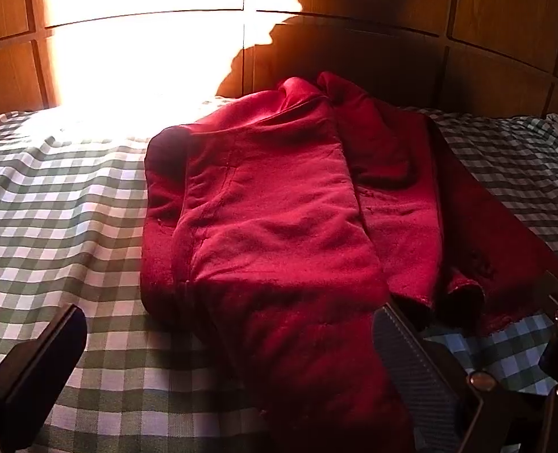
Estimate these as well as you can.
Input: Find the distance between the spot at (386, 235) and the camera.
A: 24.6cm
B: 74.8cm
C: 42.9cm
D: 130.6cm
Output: A: 24.6cm
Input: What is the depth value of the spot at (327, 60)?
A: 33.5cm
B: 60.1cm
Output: B: 60.1cm
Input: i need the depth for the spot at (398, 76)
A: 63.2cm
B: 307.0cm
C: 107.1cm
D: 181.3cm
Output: A: 63.2cm
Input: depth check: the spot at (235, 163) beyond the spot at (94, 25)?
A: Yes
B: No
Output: B: No
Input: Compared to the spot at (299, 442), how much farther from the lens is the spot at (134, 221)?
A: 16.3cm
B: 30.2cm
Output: A: 16.3cm
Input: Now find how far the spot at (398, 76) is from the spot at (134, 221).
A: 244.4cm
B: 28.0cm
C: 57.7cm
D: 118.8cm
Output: C: 57.7cm
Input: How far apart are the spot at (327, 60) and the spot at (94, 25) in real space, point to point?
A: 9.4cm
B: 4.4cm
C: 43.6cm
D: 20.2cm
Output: C: 43.6cm
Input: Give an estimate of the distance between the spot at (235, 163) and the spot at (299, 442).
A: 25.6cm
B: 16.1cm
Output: A: 25.6cm
